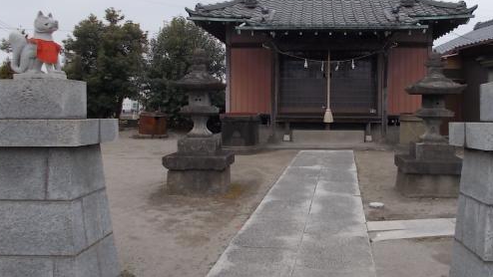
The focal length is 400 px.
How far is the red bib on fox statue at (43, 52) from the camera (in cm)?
323.6
